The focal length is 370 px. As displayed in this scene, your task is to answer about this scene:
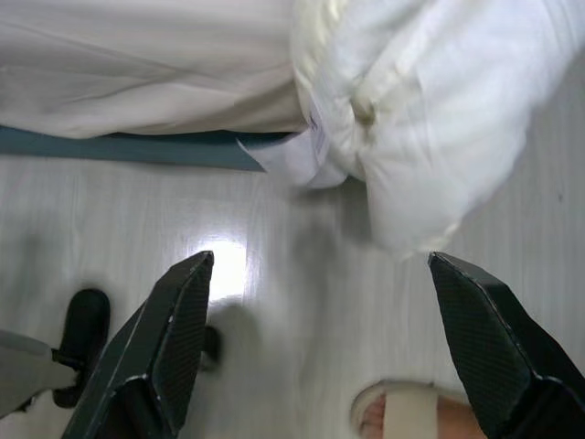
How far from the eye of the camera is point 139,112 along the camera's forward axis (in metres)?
0.338

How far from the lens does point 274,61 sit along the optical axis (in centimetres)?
27.8

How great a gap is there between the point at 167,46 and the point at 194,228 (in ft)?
1.316

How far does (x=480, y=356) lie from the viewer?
0.084 m

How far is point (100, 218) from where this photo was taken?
2.077ft

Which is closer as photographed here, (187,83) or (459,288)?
(459,288)

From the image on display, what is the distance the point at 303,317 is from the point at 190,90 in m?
0.440

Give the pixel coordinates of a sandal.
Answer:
(411, 415)

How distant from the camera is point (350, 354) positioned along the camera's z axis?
24.80 inches

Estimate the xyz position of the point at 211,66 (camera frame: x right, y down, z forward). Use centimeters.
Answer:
(-6.1, -11.5, 28.5)

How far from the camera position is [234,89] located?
30.2cm

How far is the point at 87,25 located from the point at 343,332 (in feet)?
1.821

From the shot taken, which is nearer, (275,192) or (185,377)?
(185,377)

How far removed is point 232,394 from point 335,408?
169 millimetres

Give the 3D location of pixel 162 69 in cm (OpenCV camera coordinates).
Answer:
(-10.0, -11.4, 29.0)

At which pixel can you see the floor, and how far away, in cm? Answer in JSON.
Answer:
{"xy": [498, 242], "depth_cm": 65.6}

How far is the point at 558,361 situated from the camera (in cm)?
7.0

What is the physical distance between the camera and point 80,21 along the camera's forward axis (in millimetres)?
249

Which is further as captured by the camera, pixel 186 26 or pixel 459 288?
pixel 186 26
